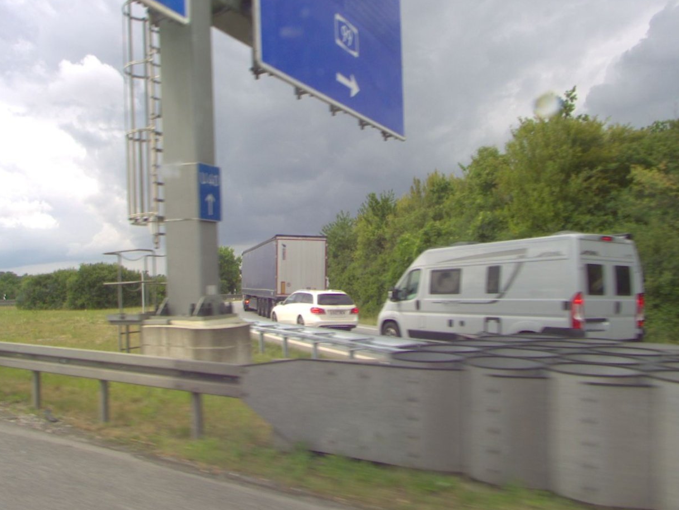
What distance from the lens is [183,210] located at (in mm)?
8913

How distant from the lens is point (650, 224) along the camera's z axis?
795 inches

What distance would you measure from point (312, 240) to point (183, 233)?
1784 cm

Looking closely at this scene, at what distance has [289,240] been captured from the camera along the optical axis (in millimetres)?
26467

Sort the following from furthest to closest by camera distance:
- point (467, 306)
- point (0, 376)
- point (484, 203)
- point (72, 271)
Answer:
1. point (72, 271)
2. point (484, 203)
3. point (467, 306)
4. point (0, 376)

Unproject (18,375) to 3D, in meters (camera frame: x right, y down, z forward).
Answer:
(-5.52, 1.98, 8.98)

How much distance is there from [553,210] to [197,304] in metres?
16.5

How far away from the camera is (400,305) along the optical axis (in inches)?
527

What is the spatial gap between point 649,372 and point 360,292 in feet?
104

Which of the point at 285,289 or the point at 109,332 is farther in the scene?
the point at 285,289

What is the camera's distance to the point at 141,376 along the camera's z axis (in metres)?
5.49

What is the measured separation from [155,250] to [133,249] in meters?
0.36

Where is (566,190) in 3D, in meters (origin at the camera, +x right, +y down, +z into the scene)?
(8.66, -2.34, 21.82)

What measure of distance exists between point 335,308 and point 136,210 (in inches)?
371

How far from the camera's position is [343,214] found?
148ft

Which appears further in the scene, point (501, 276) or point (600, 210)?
point (600, 210)

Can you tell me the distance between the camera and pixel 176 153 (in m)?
9.03

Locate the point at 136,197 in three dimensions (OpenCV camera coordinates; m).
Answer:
(-3.57, -0.98, 9.47)

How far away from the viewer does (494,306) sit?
1099 cm

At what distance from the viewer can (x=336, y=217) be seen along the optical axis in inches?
1859

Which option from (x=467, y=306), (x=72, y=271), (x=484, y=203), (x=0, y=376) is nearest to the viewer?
(x=0, y=376)

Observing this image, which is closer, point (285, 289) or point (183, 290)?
point (183, 290)

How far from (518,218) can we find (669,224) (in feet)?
19.0
